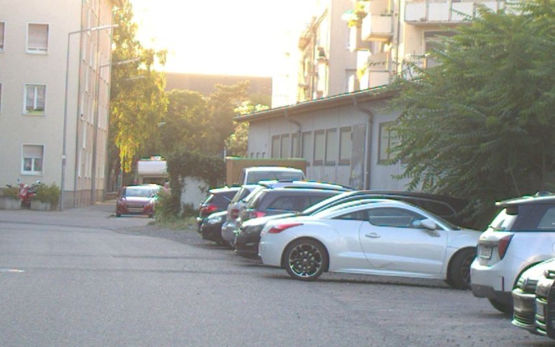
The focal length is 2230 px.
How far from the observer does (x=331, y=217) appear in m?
35.5

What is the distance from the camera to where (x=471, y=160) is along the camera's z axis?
40.4 meters

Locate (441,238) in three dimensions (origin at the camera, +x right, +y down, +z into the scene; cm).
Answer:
(258, 102, 3531)

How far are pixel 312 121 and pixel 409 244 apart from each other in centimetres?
3622

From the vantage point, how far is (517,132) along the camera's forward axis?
125 ft

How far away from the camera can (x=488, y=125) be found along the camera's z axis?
39.1 metres

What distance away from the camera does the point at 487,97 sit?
38724 millimetres

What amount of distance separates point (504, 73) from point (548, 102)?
3.33 feet

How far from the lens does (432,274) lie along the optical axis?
35298 mm

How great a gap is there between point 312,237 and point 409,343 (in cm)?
1379

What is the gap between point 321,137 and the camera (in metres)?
69.1

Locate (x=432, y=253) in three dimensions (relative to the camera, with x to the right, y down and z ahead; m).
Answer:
(2.44, 1.25, 35.30)

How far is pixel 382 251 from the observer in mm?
35330

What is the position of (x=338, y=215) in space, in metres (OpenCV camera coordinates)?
(0.96, 0.67, 35.68)

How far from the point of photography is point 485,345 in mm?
21891
